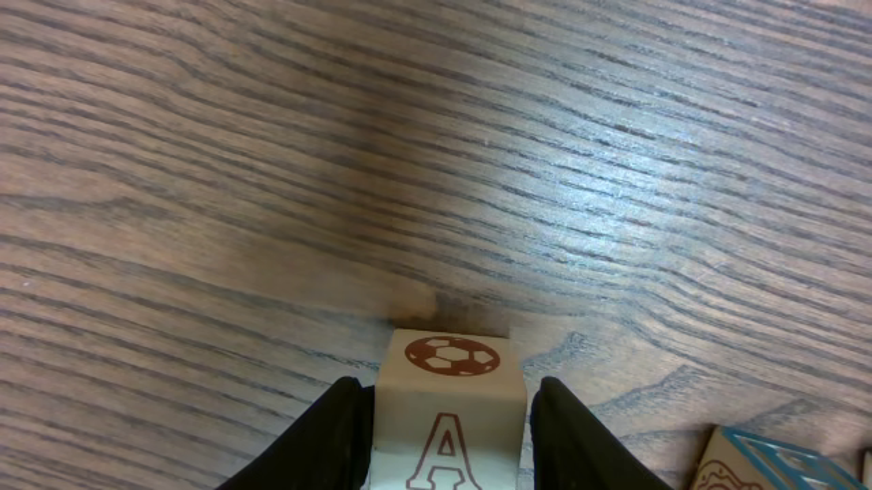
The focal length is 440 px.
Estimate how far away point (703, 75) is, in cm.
10.4
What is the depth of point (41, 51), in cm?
11.1
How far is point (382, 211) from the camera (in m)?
0.112
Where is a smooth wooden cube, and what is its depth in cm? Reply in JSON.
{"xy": [450, 385], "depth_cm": 8.5}
